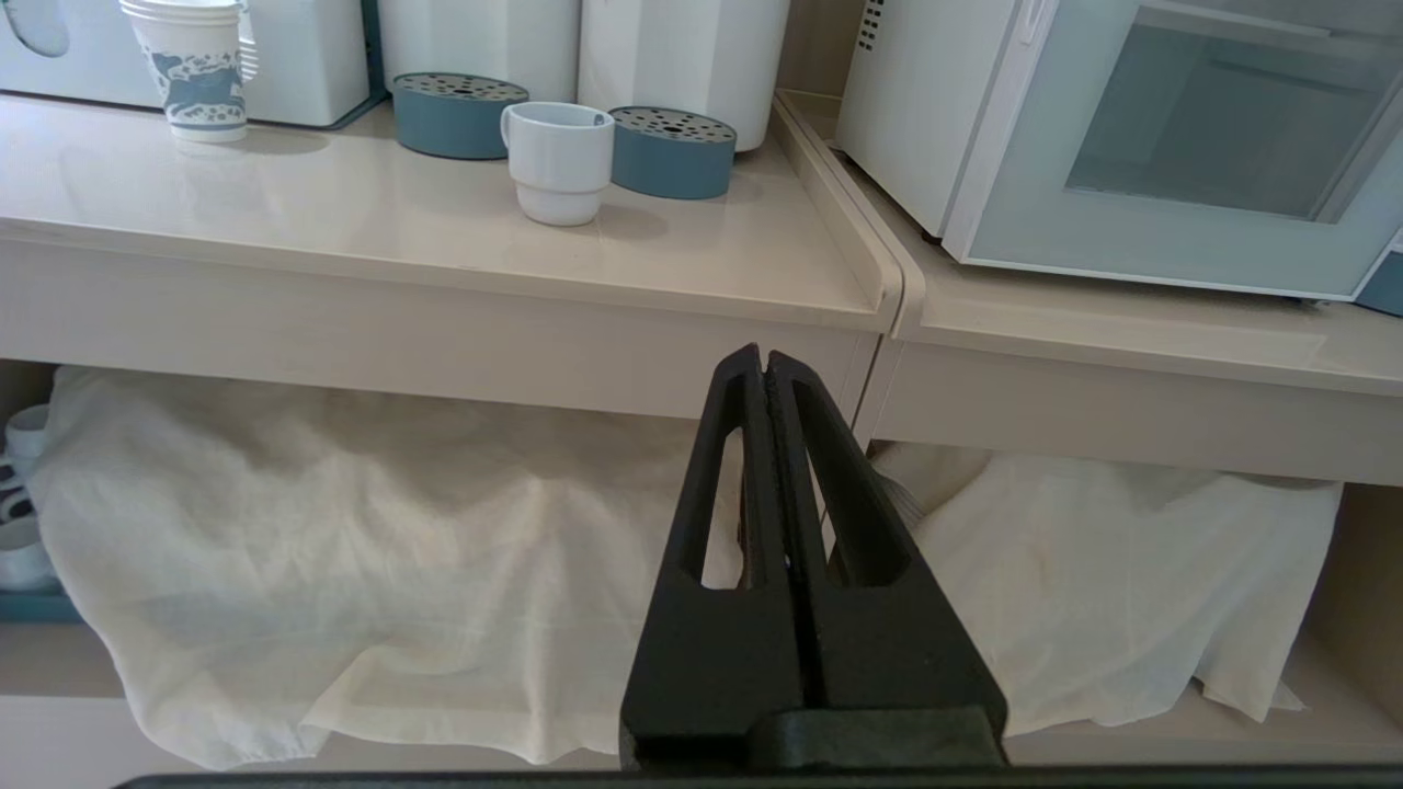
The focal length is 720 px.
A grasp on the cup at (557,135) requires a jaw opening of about 7.1 centimetres.
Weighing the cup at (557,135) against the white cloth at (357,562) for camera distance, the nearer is the cup.
